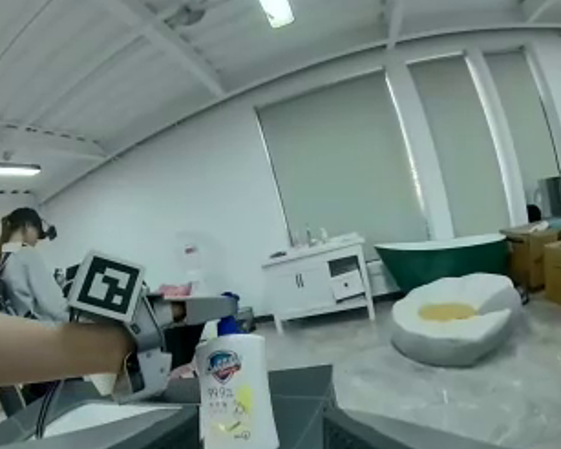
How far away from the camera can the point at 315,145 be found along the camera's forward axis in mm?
3185

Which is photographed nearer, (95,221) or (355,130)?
(355,130)

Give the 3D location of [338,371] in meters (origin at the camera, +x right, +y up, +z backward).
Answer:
(0.425, -1.005, -1.728)

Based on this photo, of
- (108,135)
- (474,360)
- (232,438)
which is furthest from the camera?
(108,135)

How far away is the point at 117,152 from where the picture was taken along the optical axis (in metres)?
3.334

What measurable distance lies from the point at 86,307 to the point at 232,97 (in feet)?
11.353

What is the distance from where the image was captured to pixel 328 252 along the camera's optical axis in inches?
100.51

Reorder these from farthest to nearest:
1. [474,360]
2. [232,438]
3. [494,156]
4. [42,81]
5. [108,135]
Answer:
[108,135], [494,156], [42,81], [474,360], [232,438]

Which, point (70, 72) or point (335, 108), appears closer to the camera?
point (70, 72)

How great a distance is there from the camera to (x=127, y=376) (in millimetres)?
240

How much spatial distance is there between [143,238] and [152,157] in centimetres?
107.9

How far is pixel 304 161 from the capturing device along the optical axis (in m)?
3.209

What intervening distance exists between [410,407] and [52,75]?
11.651 feet

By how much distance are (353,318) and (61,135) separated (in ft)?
12.810

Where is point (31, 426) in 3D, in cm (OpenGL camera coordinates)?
(-58.0, -44.8, -38.4)

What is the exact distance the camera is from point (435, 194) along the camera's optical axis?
2807 mm

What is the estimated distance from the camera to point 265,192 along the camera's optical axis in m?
3.200

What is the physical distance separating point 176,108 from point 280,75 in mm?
1280

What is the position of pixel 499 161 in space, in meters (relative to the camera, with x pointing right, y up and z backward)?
(2.424, 0.776, -2.704)

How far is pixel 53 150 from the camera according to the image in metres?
2.611

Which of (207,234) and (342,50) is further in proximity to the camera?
(207,234)

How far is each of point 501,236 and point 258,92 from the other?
2.966 meters

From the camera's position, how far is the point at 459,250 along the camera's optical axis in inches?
85.21
